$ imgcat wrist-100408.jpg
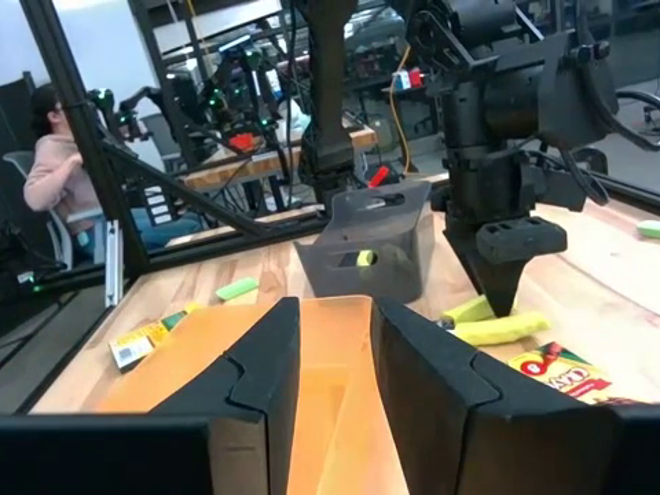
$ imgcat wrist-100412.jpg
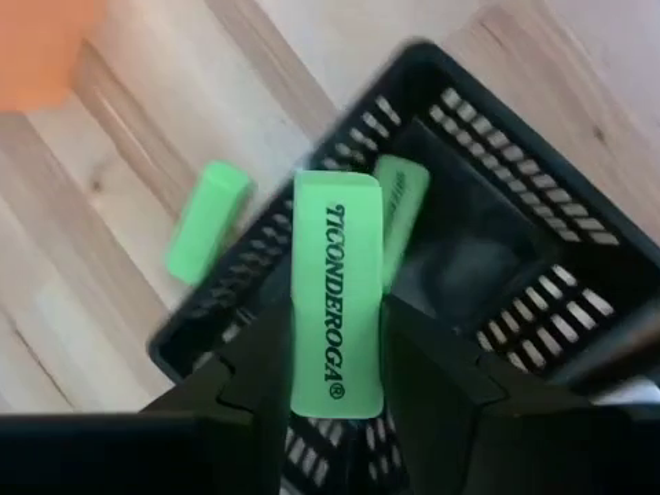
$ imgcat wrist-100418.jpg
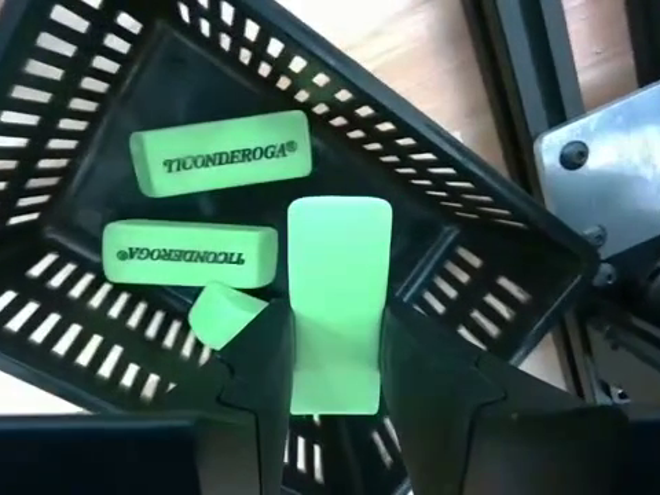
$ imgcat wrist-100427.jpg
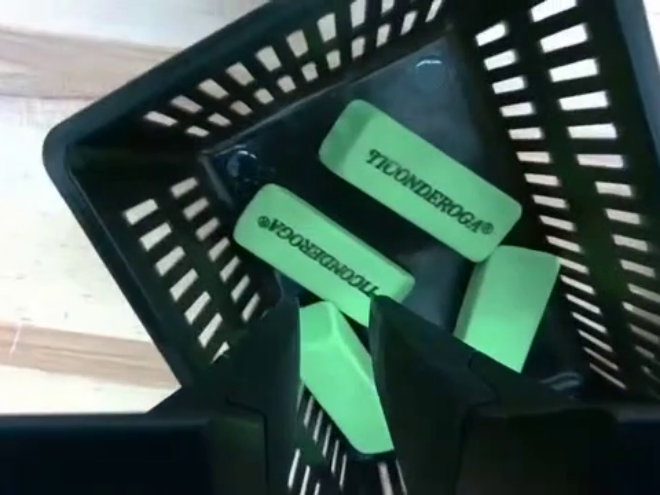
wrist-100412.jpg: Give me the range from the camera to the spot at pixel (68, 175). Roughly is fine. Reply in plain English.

I'd estimate 0.2 m.

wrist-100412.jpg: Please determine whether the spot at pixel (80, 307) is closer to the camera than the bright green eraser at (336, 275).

no

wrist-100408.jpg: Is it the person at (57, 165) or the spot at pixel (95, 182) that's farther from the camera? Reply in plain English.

The more distant is the person at (57, 165).

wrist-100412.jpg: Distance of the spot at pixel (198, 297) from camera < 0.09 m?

no

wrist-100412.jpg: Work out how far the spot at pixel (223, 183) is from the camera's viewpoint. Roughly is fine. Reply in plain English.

Somewhere near 0.2 m.

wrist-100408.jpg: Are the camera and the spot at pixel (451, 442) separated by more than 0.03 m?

yes

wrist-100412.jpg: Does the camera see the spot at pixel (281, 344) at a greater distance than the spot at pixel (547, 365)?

no

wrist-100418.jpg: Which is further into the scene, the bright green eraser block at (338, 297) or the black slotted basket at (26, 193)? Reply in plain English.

The black slotted basket is the farther one.

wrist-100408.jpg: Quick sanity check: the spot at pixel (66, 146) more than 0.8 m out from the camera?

yes

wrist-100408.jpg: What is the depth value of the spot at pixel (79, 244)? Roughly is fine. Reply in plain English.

Looks like 1.9 m.

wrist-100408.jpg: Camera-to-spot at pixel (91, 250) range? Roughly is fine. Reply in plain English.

The depth is 2.0 m.

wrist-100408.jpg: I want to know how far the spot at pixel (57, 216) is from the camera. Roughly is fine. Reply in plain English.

That's 1.9 m.

